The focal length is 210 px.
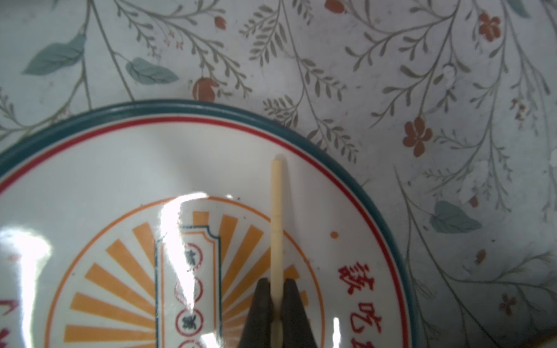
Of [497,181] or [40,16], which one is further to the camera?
[497,181]

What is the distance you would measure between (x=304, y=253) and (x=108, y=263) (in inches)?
3.50

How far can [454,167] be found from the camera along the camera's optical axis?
123mm

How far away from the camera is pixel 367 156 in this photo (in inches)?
4.59

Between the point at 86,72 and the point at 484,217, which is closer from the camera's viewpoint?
the point at 86,72

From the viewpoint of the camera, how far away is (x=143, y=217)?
0.095 m

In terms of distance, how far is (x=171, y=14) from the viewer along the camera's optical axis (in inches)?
4.05

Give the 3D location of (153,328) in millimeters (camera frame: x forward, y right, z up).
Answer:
(98, -58, -66)

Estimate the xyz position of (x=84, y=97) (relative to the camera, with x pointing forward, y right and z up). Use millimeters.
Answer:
(98, -91, 34)

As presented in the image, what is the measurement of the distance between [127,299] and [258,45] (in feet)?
0.421

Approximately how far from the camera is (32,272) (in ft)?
0.287

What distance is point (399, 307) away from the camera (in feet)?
0.328

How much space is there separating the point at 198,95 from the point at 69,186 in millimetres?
63

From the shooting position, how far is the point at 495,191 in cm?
12.7

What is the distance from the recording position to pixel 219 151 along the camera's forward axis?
0.091 metres

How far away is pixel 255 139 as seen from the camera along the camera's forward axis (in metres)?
0.090

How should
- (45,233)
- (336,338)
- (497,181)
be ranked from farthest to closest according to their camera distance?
1. (497,181)
2. (336,338)
3. (45,233)

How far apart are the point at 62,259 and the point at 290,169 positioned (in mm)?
103

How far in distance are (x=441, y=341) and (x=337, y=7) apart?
181mm

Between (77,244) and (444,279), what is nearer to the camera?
(77,244)

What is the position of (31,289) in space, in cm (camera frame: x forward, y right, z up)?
(8.8, -10.3, -4.5)

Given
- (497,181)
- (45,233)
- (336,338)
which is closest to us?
(45,233)

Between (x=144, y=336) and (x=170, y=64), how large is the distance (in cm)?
11.9
